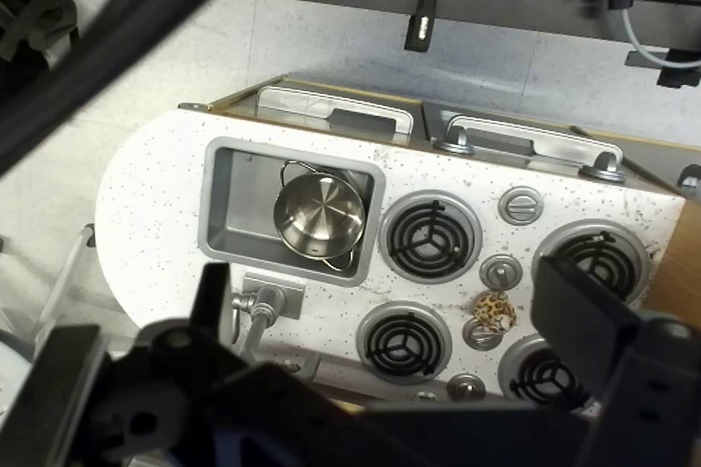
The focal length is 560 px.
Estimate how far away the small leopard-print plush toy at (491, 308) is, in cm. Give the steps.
Physical size ≈ 5.8 cm
Edge pixels: (483, 293), (505, 331)
Size in pixels = √((505 − 483)² + (331 − 293)²) = 44 px
Depth = focal length × physical size / size in pixels = 560 × 5.8 / 44 = 73.8 cm
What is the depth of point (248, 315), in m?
0.840
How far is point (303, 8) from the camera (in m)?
1.262
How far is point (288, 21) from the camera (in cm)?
127.3
